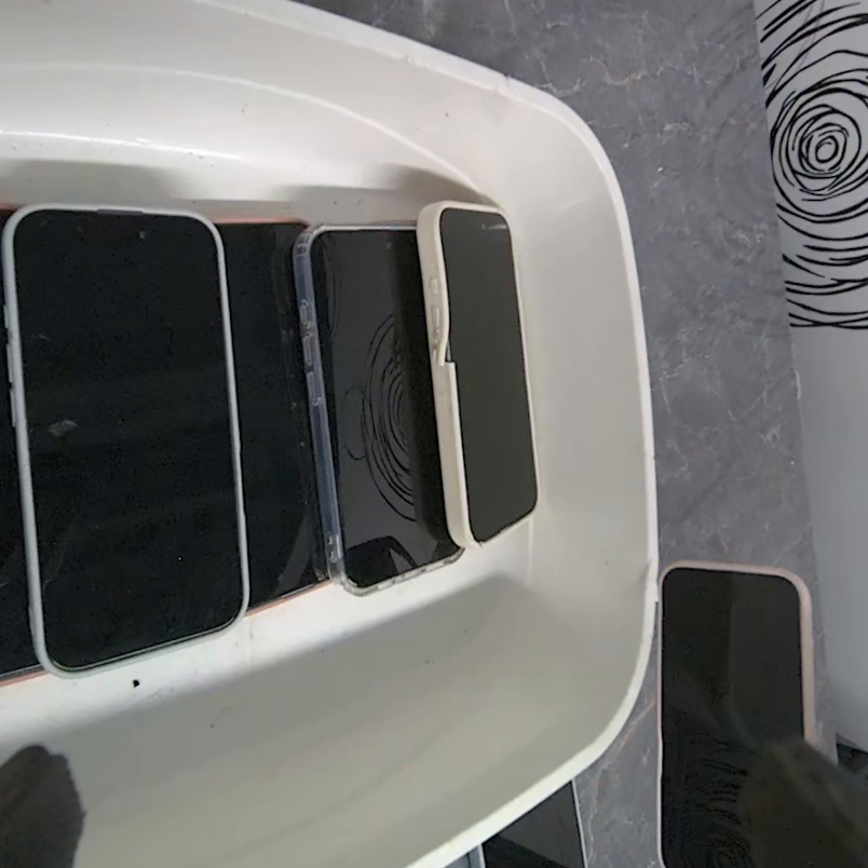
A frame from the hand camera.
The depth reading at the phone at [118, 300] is 25.2 centimetres.
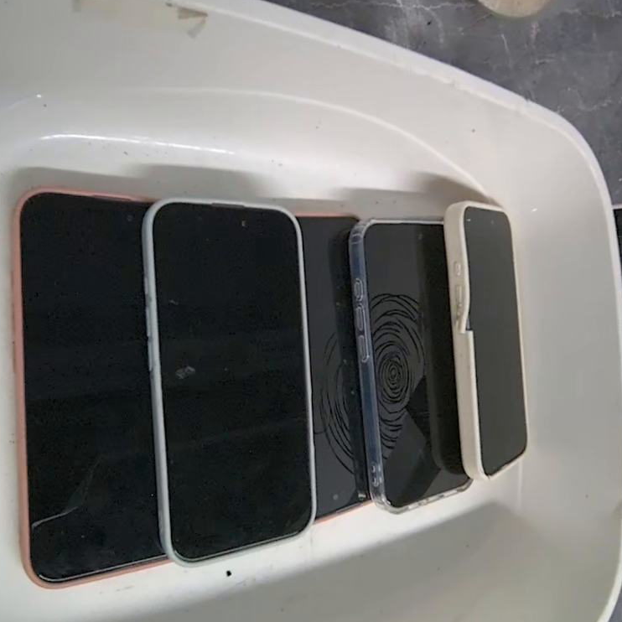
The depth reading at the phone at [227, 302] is 25.0 centimetres.
